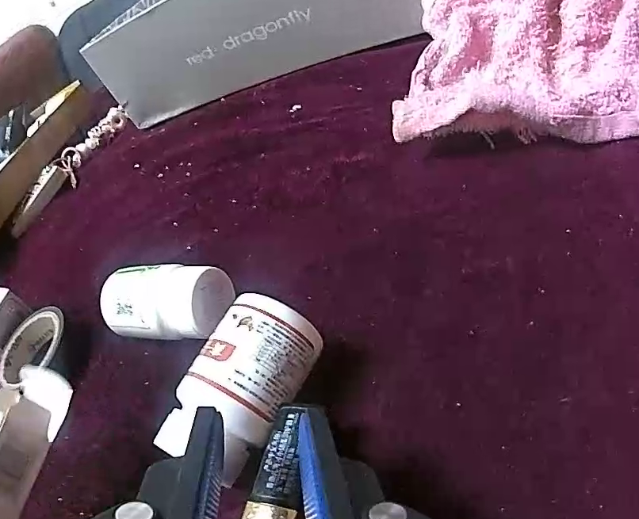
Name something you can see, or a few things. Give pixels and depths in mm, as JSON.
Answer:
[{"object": "dark tube", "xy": [276, 506], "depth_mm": 124}]

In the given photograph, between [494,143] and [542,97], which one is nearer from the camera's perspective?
[542,97]

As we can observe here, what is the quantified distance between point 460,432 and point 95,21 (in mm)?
1679

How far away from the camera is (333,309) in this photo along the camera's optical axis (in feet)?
0.627

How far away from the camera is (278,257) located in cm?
22.4

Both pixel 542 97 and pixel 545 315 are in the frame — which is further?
pixel 542 97

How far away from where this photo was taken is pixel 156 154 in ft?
1.204

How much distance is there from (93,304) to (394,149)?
0.621 ft

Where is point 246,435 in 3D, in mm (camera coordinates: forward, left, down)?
(140, 22, 53)

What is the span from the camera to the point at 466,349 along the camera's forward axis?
0.509 ft

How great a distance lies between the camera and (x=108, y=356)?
225 mm

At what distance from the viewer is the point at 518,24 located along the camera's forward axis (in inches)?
9.39

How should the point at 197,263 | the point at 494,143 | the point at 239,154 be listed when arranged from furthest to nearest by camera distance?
the point at 239,154 → the point at 197,263 → the point at 494,143

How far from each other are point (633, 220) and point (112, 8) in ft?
5.325

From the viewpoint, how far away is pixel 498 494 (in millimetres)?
119

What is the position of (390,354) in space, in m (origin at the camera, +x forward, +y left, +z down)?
(0.166, -0.025, 0.032)

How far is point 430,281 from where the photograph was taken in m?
0.181

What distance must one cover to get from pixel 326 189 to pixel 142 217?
135mm
